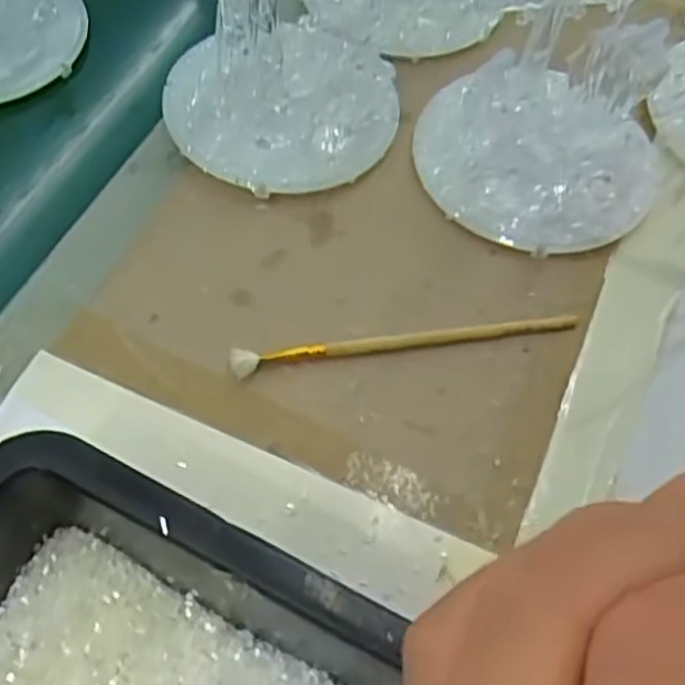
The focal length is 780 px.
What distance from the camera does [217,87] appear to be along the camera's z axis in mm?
425

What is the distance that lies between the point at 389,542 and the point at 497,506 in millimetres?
50

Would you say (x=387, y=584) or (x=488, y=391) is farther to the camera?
(x=488, y=391)

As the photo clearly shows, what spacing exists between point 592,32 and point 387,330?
18.1cm

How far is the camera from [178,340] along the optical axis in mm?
368

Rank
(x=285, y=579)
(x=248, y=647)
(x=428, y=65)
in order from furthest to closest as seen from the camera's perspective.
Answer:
(x=428, y=65) > (x=248, y=647) > (x=285, y=579)

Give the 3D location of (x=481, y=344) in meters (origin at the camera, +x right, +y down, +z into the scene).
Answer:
(0.066, 0.001, 0.374)

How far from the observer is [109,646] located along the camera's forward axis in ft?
0.875

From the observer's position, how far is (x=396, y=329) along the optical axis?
1.222 ft

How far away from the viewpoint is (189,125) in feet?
1.369

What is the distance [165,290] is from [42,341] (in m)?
0.062

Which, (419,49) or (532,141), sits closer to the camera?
(532,141)

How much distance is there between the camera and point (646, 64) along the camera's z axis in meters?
0.384

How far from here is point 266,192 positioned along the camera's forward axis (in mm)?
411

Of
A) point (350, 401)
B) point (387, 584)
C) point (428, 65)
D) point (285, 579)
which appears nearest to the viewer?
point (285, 579)

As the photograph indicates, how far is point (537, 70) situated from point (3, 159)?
33.1 cm

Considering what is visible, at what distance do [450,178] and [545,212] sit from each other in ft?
0.172

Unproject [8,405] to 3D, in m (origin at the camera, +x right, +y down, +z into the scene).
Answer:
(-0.146, 0.028, 0.334)

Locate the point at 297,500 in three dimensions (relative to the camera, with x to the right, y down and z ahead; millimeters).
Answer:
(-19, 67, 330)

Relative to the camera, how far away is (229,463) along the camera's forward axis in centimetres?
33.8

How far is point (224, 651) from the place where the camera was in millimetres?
269

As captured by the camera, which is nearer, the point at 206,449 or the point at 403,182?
the point at 206,449

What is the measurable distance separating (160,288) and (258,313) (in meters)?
0.051
